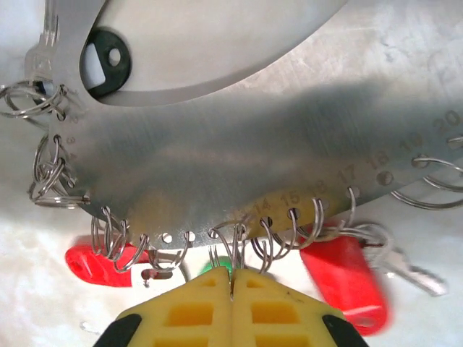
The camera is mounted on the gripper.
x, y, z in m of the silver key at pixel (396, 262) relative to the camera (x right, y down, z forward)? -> [0.059, 0.031, 0.101]
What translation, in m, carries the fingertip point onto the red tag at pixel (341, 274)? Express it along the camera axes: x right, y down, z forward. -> [0.039, 0.000, 0.009]
